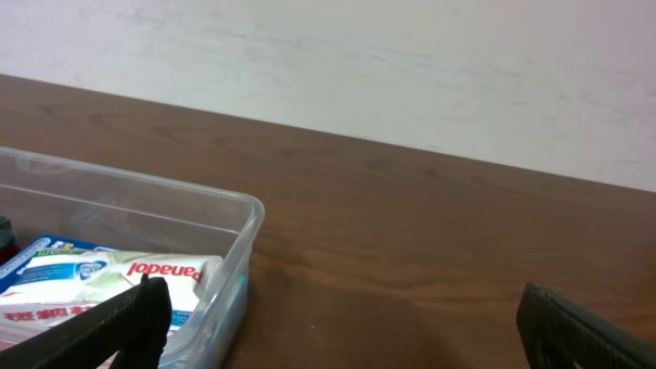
remaining fingertip advance to the container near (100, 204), in m?
0.170 m
Sideways adjustment for the container, in m?
0.194 m to the left
